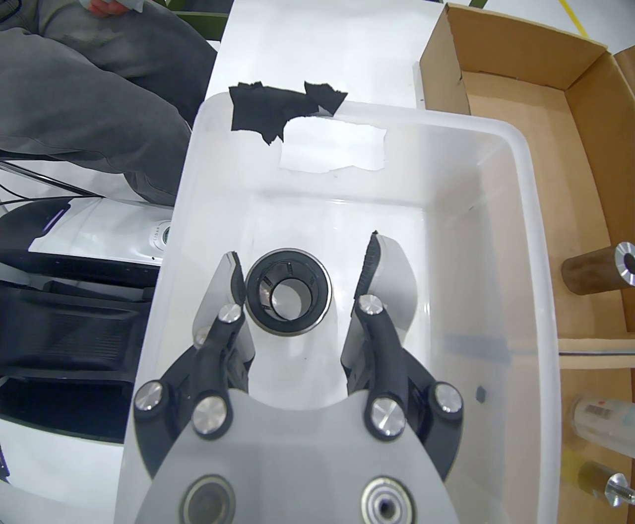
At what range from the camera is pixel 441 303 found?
0.639 ft

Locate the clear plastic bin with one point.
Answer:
(526,209)

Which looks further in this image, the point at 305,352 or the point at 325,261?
the point at 325,261

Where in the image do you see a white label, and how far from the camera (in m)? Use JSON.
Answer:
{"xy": [332, 148], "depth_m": 0.248}

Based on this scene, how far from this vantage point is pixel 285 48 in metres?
0.283

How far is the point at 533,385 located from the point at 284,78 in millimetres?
343

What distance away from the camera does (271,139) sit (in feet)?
0.528

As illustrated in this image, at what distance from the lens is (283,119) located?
0.147 m

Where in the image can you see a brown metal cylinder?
(598, 268)

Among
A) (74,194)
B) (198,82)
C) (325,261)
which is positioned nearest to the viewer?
(325,261)

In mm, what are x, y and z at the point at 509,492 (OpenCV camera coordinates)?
(104, 125, 106)

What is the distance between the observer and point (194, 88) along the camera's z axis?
1.430 ft

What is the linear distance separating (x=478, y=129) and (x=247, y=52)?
0.285m

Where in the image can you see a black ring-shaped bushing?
(288, 297)

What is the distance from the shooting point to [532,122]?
0.258 meters

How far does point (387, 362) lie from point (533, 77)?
0.414 metres

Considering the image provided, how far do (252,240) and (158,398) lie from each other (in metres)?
0.161

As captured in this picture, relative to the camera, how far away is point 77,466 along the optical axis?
0.343m

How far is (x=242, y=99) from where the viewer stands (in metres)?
0.137

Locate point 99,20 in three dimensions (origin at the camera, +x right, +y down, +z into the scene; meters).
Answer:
(-0.353, -0.390, 0.349)

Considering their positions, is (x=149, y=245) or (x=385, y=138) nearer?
(x=385, y=138)
